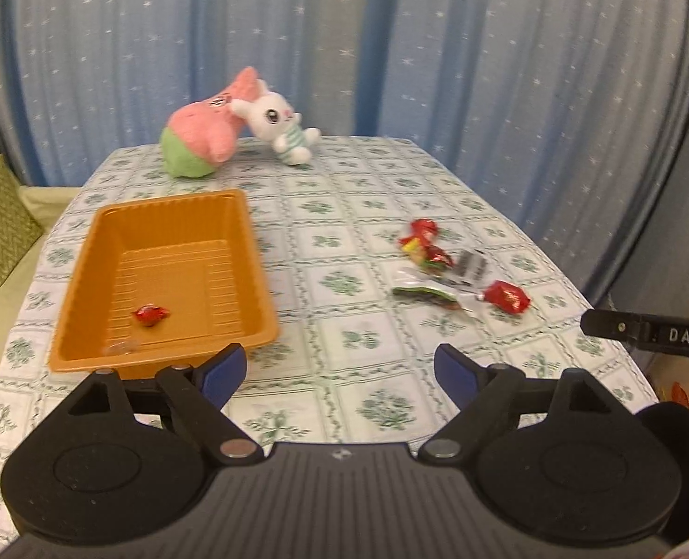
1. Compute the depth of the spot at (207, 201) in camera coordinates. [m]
0.437 m
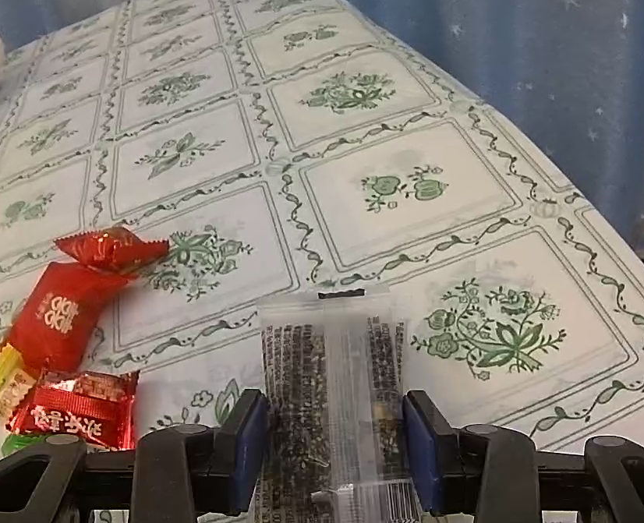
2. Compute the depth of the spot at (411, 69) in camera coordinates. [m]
0.329 m
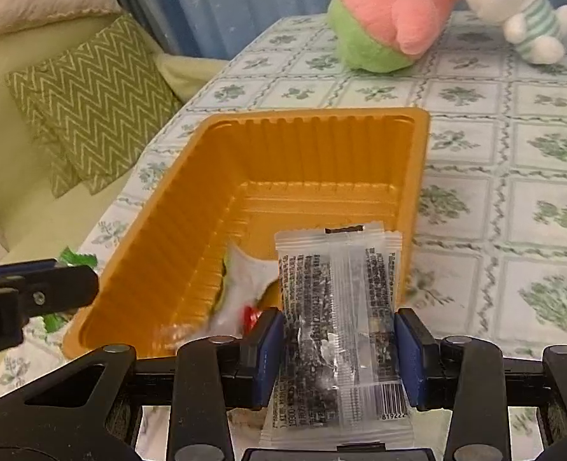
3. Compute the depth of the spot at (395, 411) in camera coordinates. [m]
0.122 m
